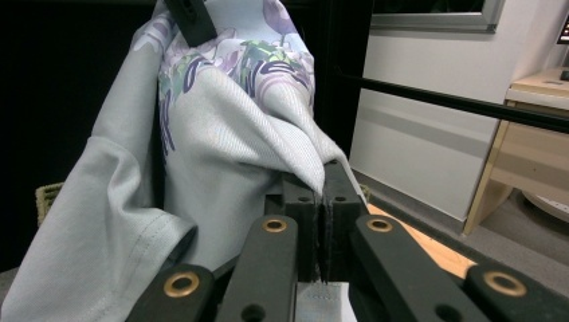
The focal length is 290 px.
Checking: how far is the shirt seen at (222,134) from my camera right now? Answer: About 12.0 cm
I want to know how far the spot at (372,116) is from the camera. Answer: About 166.1 cm
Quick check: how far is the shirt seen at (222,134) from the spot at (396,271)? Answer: About 8.6 cm
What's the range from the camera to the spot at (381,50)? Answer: About 147.5 cm
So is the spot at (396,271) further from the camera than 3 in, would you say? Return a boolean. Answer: False
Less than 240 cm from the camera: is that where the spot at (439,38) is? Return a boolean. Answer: True
